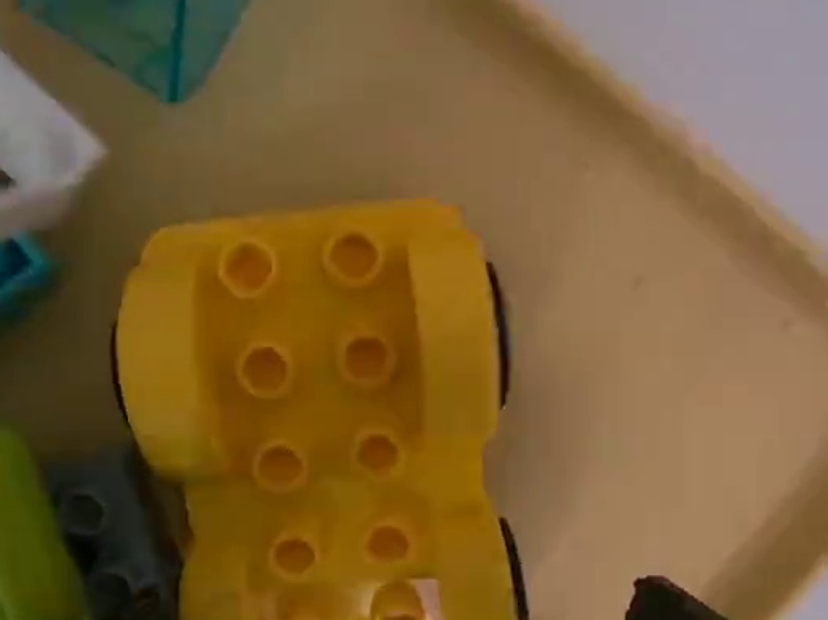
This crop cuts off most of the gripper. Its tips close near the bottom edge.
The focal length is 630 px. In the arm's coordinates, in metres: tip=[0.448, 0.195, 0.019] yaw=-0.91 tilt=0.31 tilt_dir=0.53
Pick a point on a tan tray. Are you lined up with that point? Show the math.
Tan tray: pixel (700, 432)
Where the gripper would land: (405, 603)
Offset right in the image ≈ 0.065 m
Offset up in the image ≈ 0.019 m
Image right, in the arm's axes = (cos(yaw), sin(yaw)) = (cos(-0.91), sin(-0.91)) = (0.614, -0.790)
Image up, in the arm's axes = (-sin(yaw), cos(yaw)) = (0.790, 0.614)
Move = offset right × image right + offset up × image up = 0.065 × (0.614, -0.790) + 0.019 × (0.790, 0.614) = (0.055, -0.040) m
Target = tip + move = (0.448, 0.195) + (0.055, -0.040) = (0.503, 0.155) m
Length of the move = √(0.055² + (-0.040)²) = 0.068 m
Lined up (within 0.02 m)? 0.068 ≥ 0.02, so no
